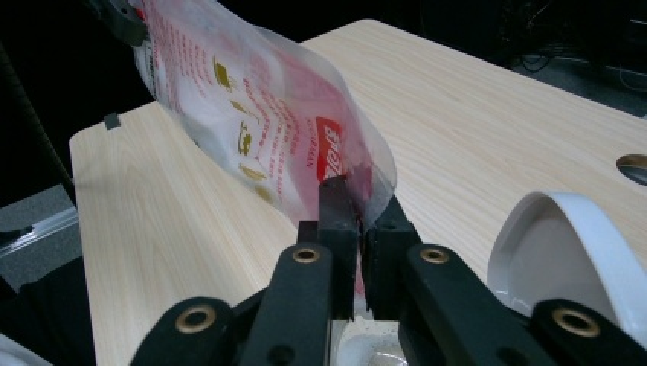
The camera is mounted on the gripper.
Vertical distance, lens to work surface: 26.8 cm.
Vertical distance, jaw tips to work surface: 18.1 cm.
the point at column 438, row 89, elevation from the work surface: 0.0 cm.
